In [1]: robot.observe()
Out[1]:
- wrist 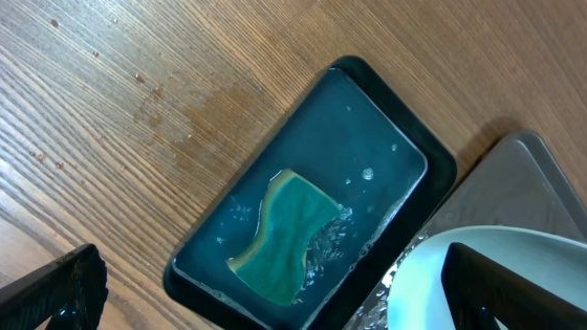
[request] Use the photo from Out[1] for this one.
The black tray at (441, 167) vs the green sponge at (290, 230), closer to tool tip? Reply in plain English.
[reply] My pick is the green sponge.
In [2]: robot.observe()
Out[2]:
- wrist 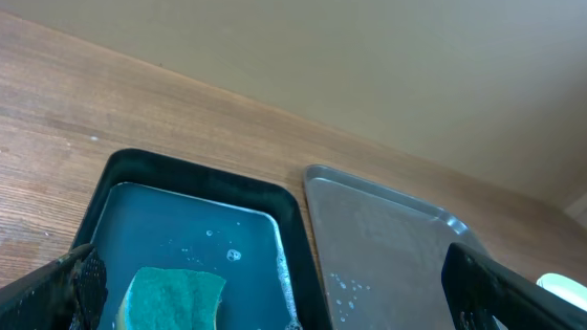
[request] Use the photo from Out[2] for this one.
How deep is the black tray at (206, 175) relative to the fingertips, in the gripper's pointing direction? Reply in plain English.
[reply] Approximately 221 mm.
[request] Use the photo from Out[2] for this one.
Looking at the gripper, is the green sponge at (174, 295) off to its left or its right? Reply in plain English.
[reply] Left, I think.
